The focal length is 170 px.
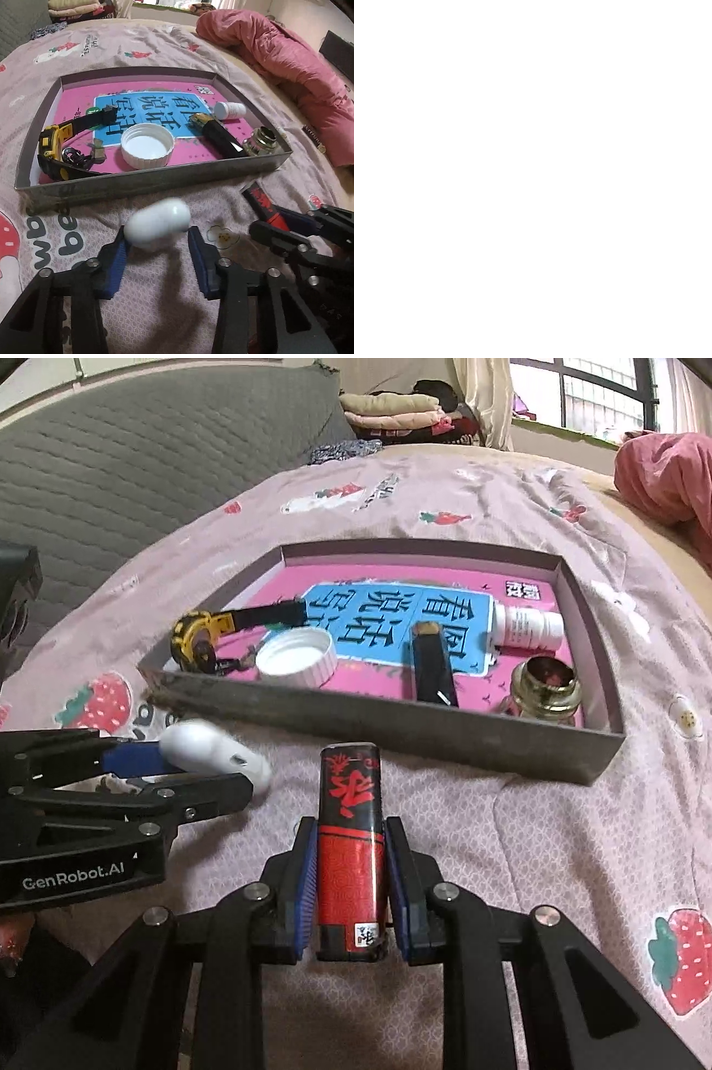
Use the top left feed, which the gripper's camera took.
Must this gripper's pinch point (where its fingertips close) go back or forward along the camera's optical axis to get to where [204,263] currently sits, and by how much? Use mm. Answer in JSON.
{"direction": "back", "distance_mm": 49}

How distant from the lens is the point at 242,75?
0.386 meters

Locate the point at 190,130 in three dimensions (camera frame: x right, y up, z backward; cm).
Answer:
(1.7, 5.8, -20.3)

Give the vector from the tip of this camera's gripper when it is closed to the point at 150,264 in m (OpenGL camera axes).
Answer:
(-0.008, -0.027, 0.007)

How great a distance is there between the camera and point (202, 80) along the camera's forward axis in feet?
0.992

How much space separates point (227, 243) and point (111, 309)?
0.386 feet

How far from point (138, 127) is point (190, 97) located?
140 millimetres

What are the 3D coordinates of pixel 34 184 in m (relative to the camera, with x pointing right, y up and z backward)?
(-0.126, -0.005, -0.109)

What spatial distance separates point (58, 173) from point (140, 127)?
3.66 inches

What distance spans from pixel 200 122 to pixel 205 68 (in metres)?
0.317

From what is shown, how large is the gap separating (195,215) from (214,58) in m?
0.502

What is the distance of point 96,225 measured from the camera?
0.406 feet

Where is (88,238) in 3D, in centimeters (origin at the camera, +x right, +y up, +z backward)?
(-7.1, -5.0, -11.6)

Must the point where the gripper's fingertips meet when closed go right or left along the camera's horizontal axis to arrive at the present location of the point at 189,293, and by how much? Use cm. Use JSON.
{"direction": "right", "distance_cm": 2.5}

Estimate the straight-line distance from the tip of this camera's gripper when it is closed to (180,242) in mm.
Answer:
24

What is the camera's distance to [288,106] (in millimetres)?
469

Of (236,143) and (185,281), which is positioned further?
(236,143)

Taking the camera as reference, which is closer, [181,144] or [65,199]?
[65,199]

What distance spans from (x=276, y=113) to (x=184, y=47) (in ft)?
1.266

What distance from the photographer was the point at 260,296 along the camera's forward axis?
6.1 cm

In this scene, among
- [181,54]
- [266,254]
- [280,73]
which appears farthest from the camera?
[280,73]

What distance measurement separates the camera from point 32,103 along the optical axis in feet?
0.586

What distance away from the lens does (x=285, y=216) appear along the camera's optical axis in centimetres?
12.4

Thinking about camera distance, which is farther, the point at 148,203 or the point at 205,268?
the point at 148,203

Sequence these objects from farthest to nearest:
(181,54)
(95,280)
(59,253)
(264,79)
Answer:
(264,79) > (181,54) > (59,253) > (95,280)

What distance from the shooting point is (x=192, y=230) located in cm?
11.1

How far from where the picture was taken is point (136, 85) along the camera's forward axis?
0.823 ft
